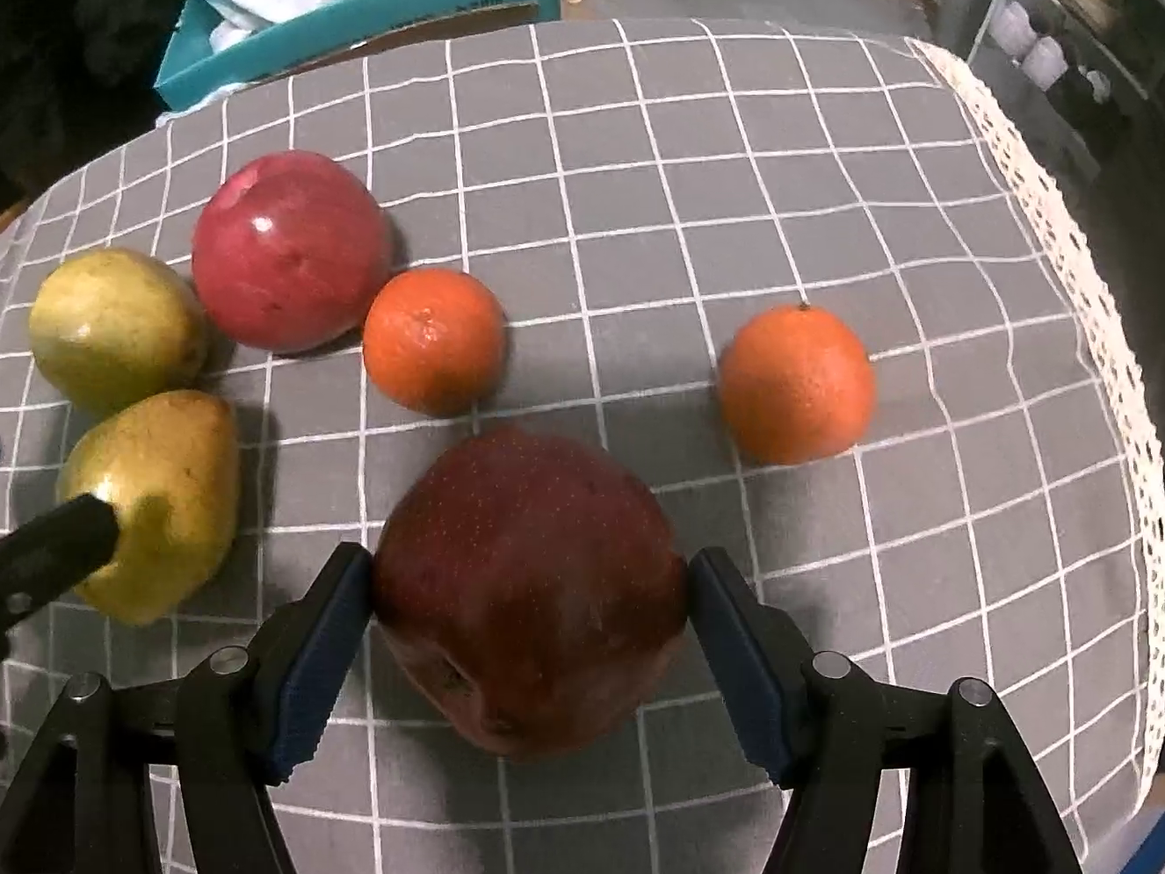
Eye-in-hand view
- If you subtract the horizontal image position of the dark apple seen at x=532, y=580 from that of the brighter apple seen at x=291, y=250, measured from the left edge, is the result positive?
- No
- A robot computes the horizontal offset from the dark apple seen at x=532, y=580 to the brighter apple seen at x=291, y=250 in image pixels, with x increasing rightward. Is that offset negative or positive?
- Negative
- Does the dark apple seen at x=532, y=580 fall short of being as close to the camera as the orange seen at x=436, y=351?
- No
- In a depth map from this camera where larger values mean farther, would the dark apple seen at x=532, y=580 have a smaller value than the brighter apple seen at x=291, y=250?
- Yes
